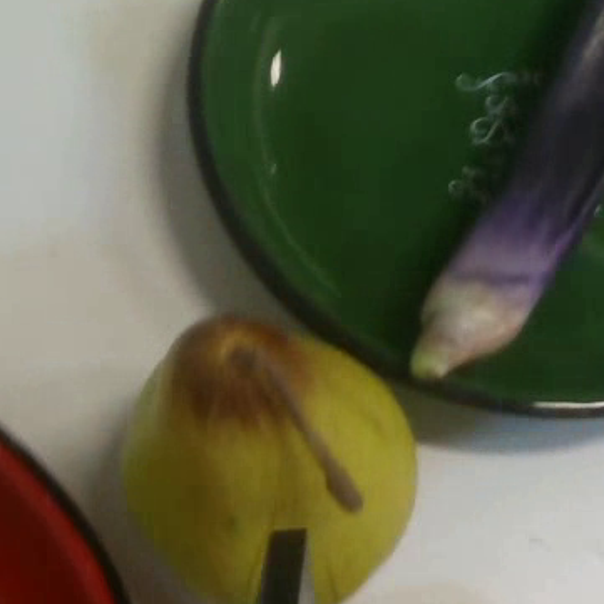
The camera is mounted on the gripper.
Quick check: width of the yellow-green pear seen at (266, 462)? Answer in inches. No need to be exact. Around 3 inches, I'd say.
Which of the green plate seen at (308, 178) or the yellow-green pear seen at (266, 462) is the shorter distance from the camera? The yellow-green pear, by the look of it.
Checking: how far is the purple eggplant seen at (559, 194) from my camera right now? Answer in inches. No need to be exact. About 12 inches.
